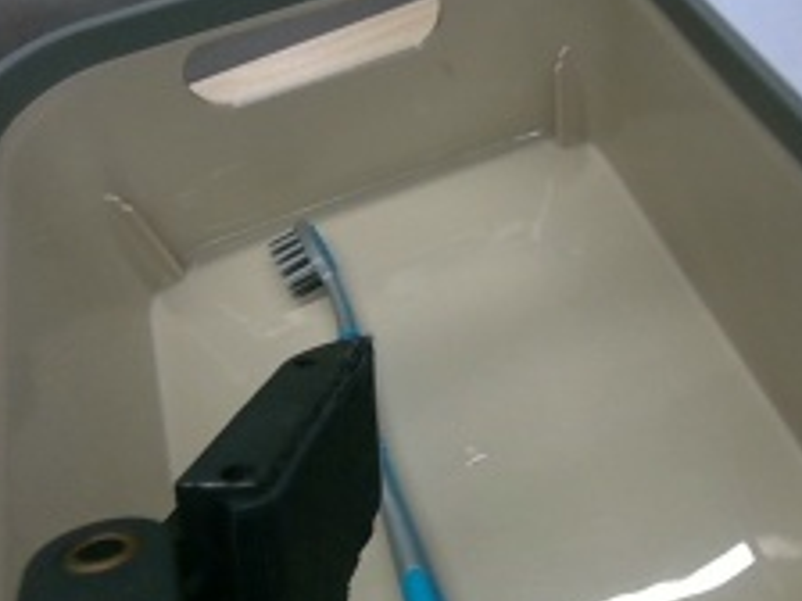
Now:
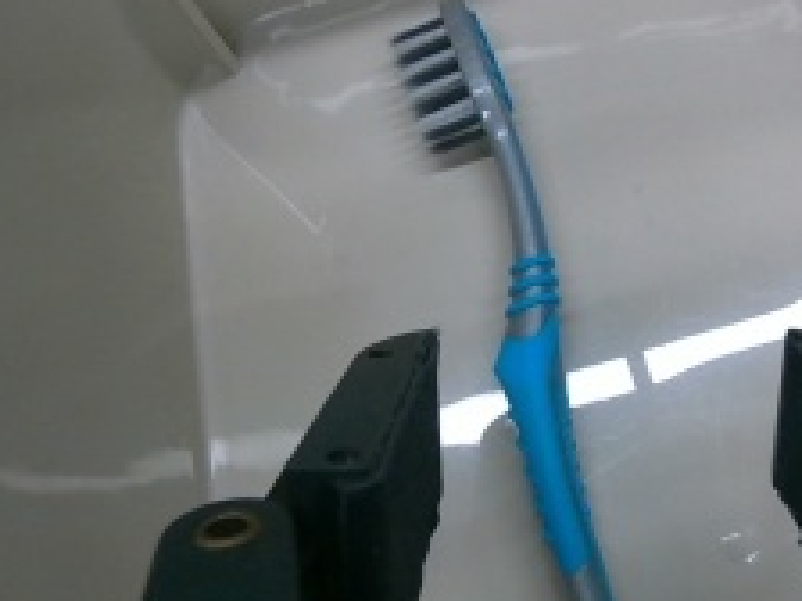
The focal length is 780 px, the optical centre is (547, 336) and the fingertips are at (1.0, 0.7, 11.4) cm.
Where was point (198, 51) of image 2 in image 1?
[162, 269]
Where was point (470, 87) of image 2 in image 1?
[311, 261]
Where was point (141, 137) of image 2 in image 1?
[130, 314]
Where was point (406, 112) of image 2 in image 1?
[278, 281]
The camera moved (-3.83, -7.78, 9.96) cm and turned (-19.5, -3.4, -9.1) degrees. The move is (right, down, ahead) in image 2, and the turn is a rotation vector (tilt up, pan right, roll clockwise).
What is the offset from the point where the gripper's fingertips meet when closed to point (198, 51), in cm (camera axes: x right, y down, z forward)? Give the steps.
Same point in image 1: (162, 269)
Lens distortion: small
Without the rotation = (162, 269) rotated by (19.5, 3.4, 9.1) degrees = (219, -75)
Parallax in y = -75 - 51 = -126 px
Pixels from centre = -75 - 336 = -411 px
Depth = (focal length * move down - pixels from centre * move ahead) / parallax = (780 * (-7.78) - (-411) * 9.96) / (-126) = (-6068.4 - (-4093.56)) / (-126) = -1974.84 / (-126) = 15.7 cm
Right of the camera = (x - centre x) * depth / focal length = (198 - 547) * 15.7 / 780 = -7.0 cm
Down from the camera = (y - centre y) * depth / focal length = (51 - 336) * 15.7 / 780 = -5.7 cm
From the fingertips = (right, down, depth) - fingertips = (-7.0, -5.7, 15.7) - (1.0, 0.7, 11.4) = (-8.0, -6.4, 4.3) cm
Would the fingertips close on that exact spot? no
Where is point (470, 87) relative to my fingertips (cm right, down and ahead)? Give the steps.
Same point in image 1: (311, 261)
Lens distortion: small
Without the rotation = (311, 261) rotated by (19.5, 3.4, 9.1) degrees = (377, -61)
Parallax in y = -61 - 87 = -148 px
Pixels from centre = -61 - 336 = -397 px
Depth = (focal length * move down - pixels from centre * move ahead) / parallax = (780 * (-7.78) - (-397) * 9.96) / (-148) = (-6068.4 - (-3954.12)) / (-148) = -2114.28 / (-148) = 14.3 cm
Right of the camera = (x - centre x) * depth / focal length = (470 - 547) * 14.3 / 780 = -1.4 cm
Down from the camera = (y - centre y) * depth / focal length = (87 - 336) * 14.3 / 780 = -4.6 cm
From the fingertips = (right, down, depth) - fingertips = (-1.4, -4.6, 14.3) - (1.0, 0.7, 11.4) = (-2.4, -5.3, 2.9) cm
Would the fingertips close on that exact spot? no
